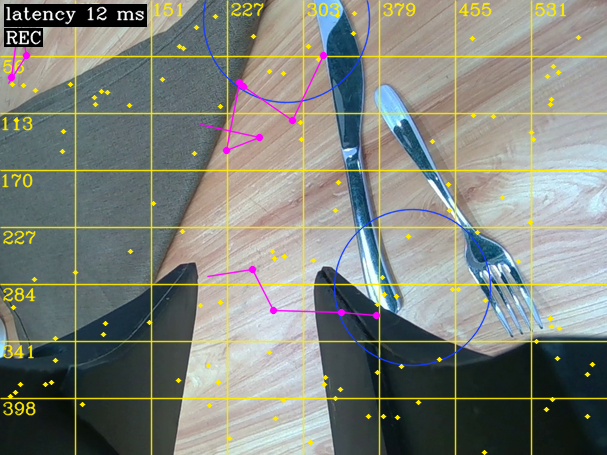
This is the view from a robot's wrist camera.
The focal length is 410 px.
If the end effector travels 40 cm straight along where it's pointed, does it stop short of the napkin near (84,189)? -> no
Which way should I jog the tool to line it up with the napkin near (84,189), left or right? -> left
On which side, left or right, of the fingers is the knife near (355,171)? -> right
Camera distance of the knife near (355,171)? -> approx. 27.0 cm
